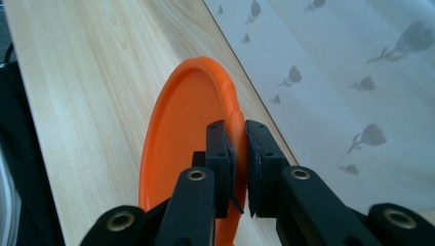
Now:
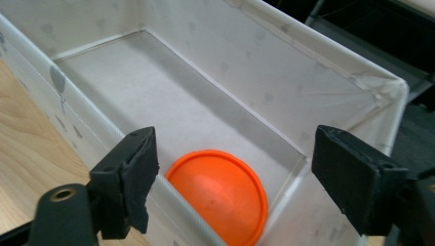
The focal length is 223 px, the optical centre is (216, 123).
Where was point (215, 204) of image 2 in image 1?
hidden
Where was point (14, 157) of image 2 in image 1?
[186, 39]
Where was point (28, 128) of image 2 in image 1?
[196, 20]
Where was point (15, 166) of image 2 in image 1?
[186, 46]
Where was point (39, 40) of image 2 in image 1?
out of view
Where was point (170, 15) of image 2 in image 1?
out of view
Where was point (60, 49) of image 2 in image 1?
out of view
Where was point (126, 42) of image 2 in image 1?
out of view
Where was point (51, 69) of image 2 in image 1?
out of view
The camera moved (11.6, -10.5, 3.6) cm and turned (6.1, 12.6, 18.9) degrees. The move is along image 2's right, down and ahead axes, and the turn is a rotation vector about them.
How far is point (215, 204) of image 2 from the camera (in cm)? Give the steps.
Same point in image 1: hidden, so can't triangulate
Depth ~ 31.0 cm
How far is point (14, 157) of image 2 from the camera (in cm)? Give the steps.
Same point in image 1: (186, 39)
Lens distortion: small
With the camera's turn undone = (186, 39) rotated by (-6.1, -12.6, -18.9) degrees = (113, 83)
Disparity in x = 113 - 14 = 99 px
Pixels from centre = 113 - 216 = -103 px
Depth = (focal length * move right - pixels from centre * move ahead) / disparity = (223 * 11.6 - (-103) * 3.6) / 99 = (2586.8 - (-370.8)) / 99 = 2957.6 / 99 = 29.9 cm
